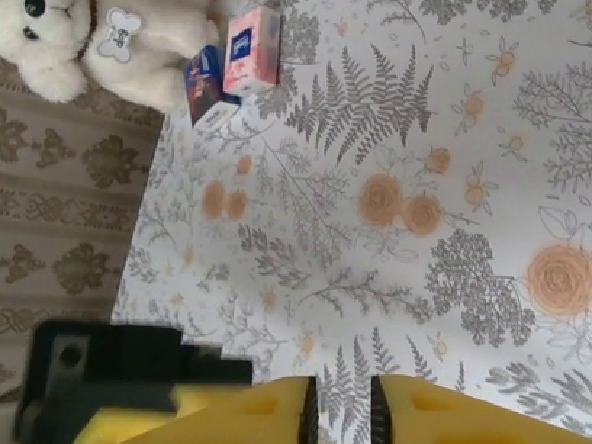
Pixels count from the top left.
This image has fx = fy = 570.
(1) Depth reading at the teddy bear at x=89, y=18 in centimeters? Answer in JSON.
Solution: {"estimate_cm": 56.1}
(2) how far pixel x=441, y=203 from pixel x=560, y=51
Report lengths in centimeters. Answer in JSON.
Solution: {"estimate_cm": 12.3}
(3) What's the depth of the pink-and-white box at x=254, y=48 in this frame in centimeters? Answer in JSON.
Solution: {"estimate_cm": 51.6}
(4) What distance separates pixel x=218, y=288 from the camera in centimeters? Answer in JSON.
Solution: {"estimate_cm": 55.6}
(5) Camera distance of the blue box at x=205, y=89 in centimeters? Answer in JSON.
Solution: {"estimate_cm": 56.9}
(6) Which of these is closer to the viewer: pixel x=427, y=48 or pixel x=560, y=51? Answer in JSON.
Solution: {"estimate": "pixel x=560, y=51"}
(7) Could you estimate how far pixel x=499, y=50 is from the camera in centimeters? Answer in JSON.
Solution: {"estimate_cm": 36.2}
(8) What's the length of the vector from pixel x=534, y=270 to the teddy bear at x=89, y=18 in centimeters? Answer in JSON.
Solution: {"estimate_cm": 47.6}
